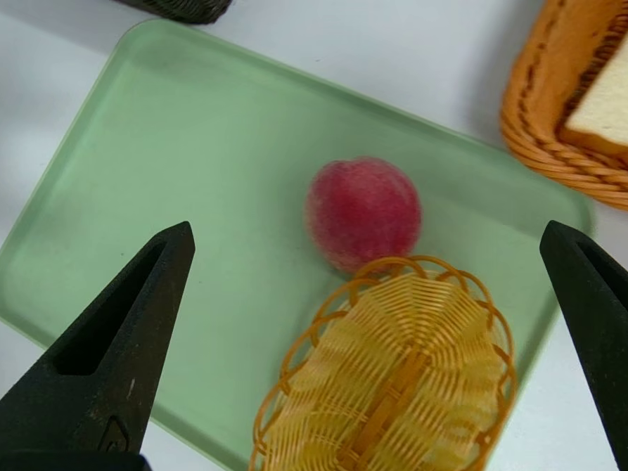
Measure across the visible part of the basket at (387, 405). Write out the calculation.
True size ≈ 12.6 cm
Edges: (279, 375), (515, 379)
Size in pixels = √((515 - 279)² + (379 - 375)²) = 236 px
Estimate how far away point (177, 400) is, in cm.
31.9
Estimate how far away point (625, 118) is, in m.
0.26
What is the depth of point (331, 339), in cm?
26.7
